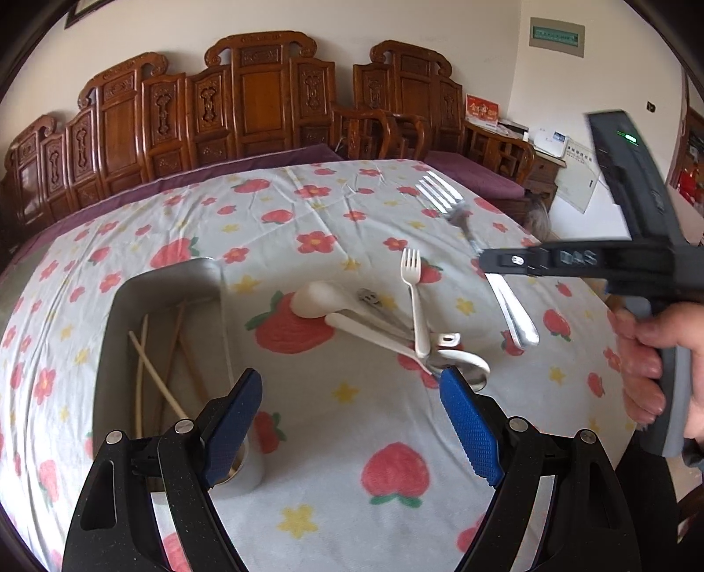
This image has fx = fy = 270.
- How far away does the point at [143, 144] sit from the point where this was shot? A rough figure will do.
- 80 centimetres
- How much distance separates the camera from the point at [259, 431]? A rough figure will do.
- 18 centimetres
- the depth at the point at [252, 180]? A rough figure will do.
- 52 centimetres
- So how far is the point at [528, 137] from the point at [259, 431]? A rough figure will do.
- 204 centimetres
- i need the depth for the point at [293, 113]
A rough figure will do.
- 101 centimetres
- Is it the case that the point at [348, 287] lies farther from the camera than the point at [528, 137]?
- nope
